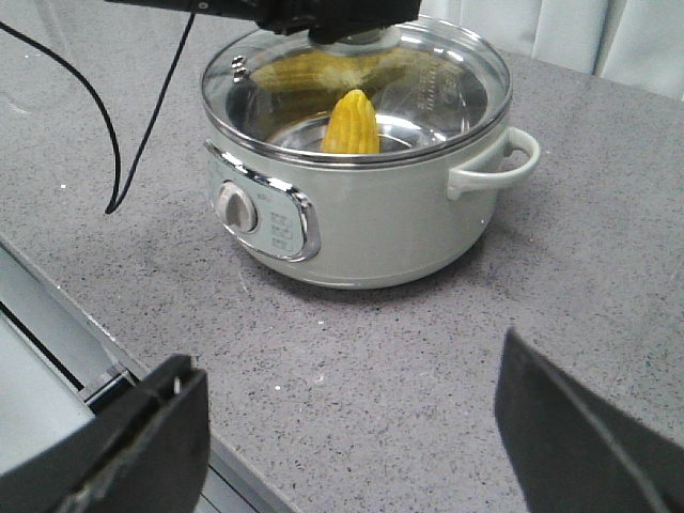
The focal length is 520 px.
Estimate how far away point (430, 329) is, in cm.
40.1
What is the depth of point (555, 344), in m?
0.39
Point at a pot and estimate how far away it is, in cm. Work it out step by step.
Position in the image: (331, 219)
Edge pixels: (207, 168), (536, 141)
Apparent size = √((536 - 207)² + (168 - 141)²) = 330 px
True size ≈ 23.7 cm
Distance = focal length · true size / apparent size = 520 · 23.7 / 330 = 37.3 cm
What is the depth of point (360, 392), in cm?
36.5
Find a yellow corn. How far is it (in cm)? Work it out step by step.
Position in the image: (353, 127)
Edge pixels: (329, 121), (375, 121)
Apparent size = 375 - 329 = 46 px
True size ≈ 4.0 cm
Distance = focal length · true size / apparent size = 520 · 4.0 / 46 = 45.2 cm
